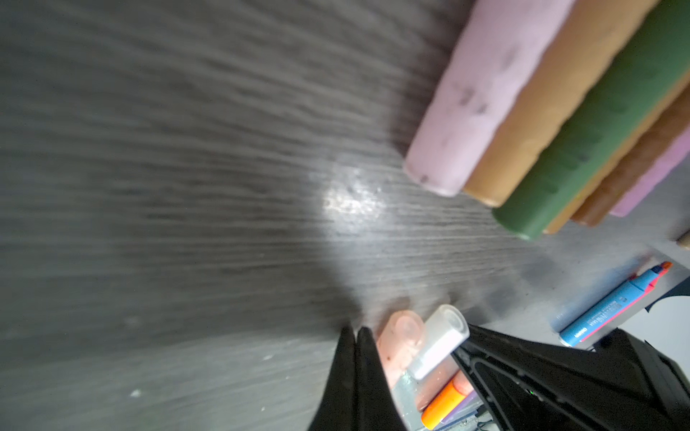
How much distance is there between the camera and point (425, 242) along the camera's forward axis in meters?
0.079

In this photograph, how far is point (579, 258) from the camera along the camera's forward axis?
0.148m

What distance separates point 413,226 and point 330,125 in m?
0.040

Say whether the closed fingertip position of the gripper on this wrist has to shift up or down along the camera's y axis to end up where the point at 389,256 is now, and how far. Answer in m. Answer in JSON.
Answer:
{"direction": "up", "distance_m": 0.036}

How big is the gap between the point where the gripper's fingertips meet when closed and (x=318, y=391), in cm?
5.1

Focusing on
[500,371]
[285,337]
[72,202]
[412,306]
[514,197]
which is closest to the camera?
[72,202]

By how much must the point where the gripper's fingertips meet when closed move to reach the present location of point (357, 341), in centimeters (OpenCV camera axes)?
(0.2, -0.6, -0.9)

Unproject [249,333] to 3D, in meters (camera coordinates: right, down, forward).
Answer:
(-0.032, 0.037, 0.074)

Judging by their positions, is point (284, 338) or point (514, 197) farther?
point (284, 338)

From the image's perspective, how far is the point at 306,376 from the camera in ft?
0.351

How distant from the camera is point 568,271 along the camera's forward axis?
155 mm

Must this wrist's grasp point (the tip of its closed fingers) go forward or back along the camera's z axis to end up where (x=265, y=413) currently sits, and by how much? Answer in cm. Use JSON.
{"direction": "forward", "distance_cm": 2.1}

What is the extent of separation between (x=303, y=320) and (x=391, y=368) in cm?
4.7

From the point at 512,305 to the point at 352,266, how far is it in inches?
5.49

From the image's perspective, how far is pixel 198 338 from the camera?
6.7 centimetres

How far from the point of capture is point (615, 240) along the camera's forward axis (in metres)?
0.154

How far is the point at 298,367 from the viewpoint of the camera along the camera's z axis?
0.099 meters

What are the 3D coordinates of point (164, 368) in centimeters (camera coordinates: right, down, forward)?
(-5.5, 4.4, 6.9)

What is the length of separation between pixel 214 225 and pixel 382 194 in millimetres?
38

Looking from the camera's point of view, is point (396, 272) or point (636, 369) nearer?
point (396, 272)

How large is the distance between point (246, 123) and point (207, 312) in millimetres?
49

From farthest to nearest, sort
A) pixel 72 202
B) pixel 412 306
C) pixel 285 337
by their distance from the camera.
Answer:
1. pixel 412 306
2. pixel 285 337
3. pixel 72 202

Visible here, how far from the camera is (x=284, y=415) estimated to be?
0.412 feet

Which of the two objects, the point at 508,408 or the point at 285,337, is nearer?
the point at 285,337

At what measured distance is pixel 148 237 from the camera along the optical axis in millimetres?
45

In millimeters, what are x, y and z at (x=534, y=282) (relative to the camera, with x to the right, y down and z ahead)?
(107, 43, 143)
